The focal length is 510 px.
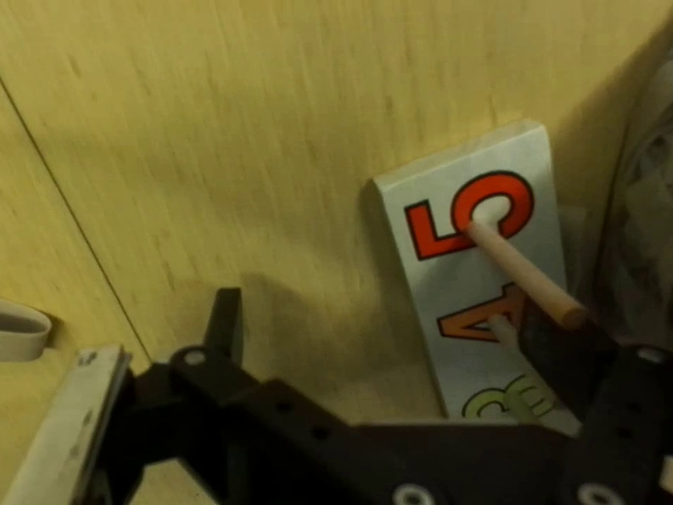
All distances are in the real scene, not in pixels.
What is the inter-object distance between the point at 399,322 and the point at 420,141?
0.235ft

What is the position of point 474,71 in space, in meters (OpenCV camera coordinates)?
(0.041, -0.055, 0.159)

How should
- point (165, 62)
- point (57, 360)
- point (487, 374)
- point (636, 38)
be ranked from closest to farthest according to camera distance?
point (165, 62) → point (636, 38) → point (57, 360) → point (487, 374)

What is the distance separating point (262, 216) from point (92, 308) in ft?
0.230

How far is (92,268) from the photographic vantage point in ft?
0.556

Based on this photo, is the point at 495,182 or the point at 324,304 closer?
the point at 495,182

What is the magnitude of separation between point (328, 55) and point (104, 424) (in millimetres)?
114

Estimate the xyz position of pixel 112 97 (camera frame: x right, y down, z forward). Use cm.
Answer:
(-6.5, -4.5, 14.5)

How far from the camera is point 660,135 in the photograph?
6.17 inches

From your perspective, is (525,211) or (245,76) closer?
(245,76)

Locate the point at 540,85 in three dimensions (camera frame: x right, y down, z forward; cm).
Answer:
(6.3, -5.2, 16.5)

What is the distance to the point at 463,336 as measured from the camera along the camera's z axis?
0.203 m

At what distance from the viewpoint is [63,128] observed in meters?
0.147

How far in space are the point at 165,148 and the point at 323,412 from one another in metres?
0.100

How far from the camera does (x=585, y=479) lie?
0.078 m

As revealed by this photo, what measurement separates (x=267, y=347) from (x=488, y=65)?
12.4 centimetres

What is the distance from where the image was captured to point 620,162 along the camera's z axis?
0.181 m

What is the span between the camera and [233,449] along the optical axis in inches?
3.77

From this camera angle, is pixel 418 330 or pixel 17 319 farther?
pixel 418 330

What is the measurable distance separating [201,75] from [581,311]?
12.6cm

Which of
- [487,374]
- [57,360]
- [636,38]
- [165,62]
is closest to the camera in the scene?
[165,62]

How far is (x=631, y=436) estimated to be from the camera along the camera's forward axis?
3.60 inches

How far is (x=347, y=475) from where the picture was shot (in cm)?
7.6
